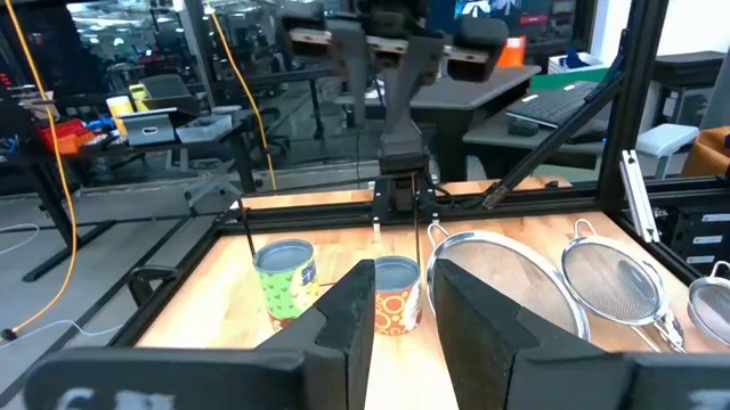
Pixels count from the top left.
- I'm trying to figure out if the surface at (135,49) or the surface at (477,195) is closer to the camera. Which?
A: the surface at (477,195)
B: the surface at (135,49)
- A
- I'm trying to figure out if the surface at (472,112) or the surface at (461,206) is closer to the camera. Which?
A: the surface at (472,112)
B: the surface at (461,206)
- B
- I'm trying to figure out if the surface at (392,357) or the surface at (258,92) is closer to the camera. Which?
A: the surface at (392,357)
B: the surface at (258,92)
- A
- Depth estimate for the surface at (637,204), please.
A: 205 centimeters
B: 31 centimeters
C: 109 centimeters
D: 58 centimeters
- D
- How far from the surface at (637,204) is the surface at (392,357)?
A: 16 centimeters
B: 48 centimeters
C: 28 centimeters
D: 9 centimeters
- B
